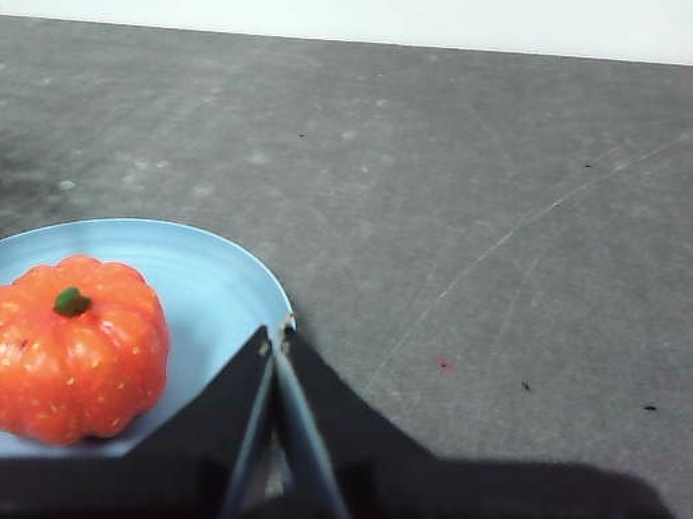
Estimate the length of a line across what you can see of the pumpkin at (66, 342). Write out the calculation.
Actual span: about 7.6 cm
Opposite edges: (45, 264), (91, 435)
Apparent span = sqrt((91 - 45)^2 + (435 - 264)^2) = 177 px
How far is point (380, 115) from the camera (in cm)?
55.1
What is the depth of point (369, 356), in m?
0.300
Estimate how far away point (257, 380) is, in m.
0.100
